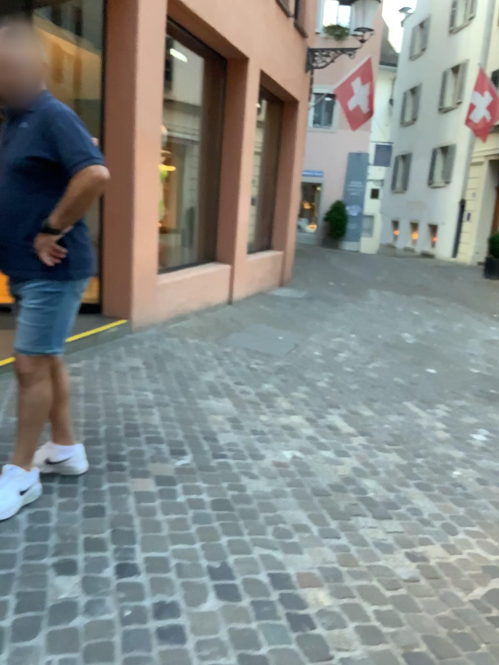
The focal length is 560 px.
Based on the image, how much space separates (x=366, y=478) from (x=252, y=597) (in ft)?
4.03

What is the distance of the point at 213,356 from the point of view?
4586 mm

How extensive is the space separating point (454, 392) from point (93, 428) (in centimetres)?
309

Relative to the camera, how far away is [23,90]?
1.91 metres

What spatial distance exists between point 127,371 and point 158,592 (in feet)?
7.51

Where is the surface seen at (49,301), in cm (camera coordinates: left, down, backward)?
(73, -9, -205)

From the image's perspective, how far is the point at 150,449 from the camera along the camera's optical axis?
2.74m

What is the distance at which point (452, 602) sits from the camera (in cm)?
198

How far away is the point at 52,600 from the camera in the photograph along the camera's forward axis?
1631 millimetres

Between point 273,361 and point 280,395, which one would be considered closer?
point 280,395

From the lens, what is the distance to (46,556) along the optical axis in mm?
1829

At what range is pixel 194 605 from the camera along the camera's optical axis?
171cm

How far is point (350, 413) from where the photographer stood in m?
3.86

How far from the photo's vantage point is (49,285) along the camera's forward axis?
204 centimetres

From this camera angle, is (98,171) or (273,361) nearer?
(98,171)

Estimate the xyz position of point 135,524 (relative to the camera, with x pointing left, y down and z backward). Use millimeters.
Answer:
(423, 745, -2072)

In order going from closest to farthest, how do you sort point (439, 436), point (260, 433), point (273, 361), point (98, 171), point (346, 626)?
point (346, 626) < point (98, 171) < point (260, 433) < point (439, 436) < point (273, 361)

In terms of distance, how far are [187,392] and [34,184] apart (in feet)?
6.36

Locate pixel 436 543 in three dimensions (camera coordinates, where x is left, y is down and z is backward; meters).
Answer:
(-0.80, 0.93, -2.36)

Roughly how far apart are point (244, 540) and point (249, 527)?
0.10 m

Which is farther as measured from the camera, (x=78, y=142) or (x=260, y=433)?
(x=260, y=433)

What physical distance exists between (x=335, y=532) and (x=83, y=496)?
3.39 feet

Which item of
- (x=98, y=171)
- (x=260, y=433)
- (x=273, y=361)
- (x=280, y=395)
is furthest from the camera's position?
(x=273, y=361)
